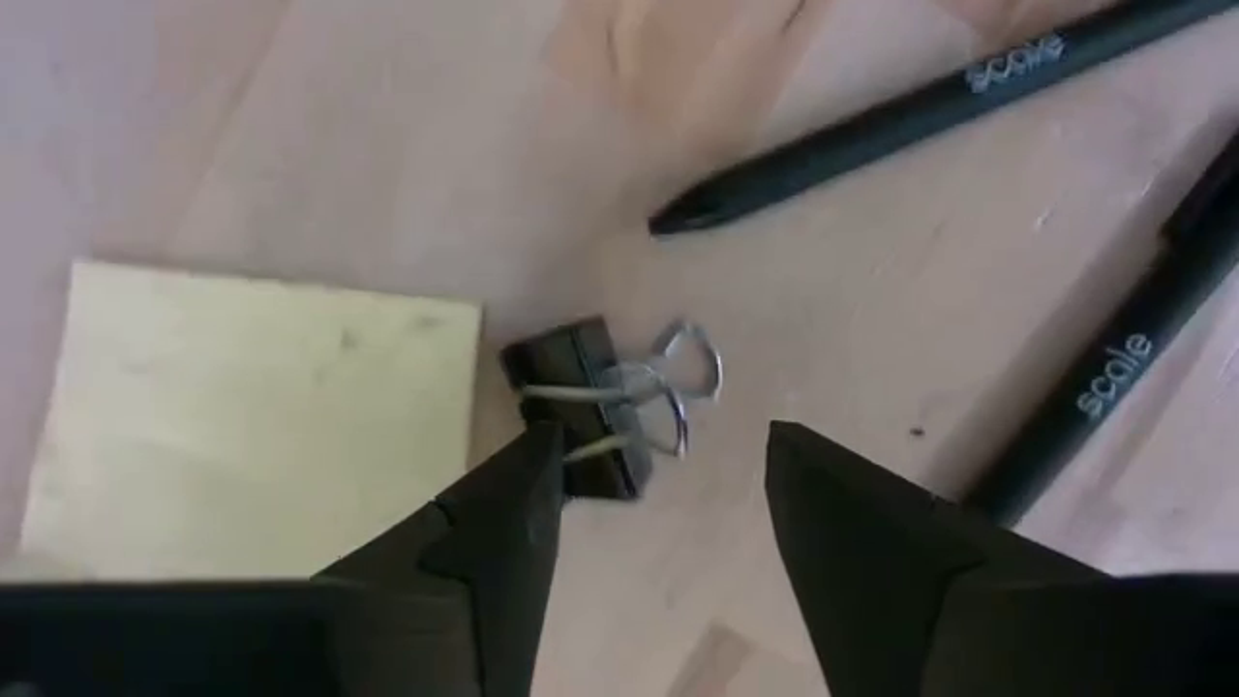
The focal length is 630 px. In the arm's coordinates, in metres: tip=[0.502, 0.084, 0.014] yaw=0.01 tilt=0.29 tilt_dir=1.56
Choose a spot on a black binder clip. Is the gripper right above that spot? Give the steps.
Black binder clip: pixel (589, 411)
Going straight down, the gripper lands at: (668, 431)
Error right in the image: about -0.016 m
Error up in the image: about 0.005 m
Image right, in the arm's axes = (cos(yaw), sin(yaw)) = (cos(0.01), sin(0.01)) = (1.000, 0.010)
Image up, in the arm's axes = (-sin(yaw), cos(yaw)) = (-0.010, 1.000)
Move = error right * image right + error up * image up = -0.016 * (1.000, 0.010) + 0.005 * (-0.010, 1.000) = (-0.016, 0.005) m
New position = tip + move = (0.502, 0.084) + (-0.016, 0.005) = (0.486, 0.089) m
Distance to move = sqrt((-0.016)^2 + 0.005^2) = 0.017 m
Lined up (within 0.02 m)? 0.017 < 0.02, so yes
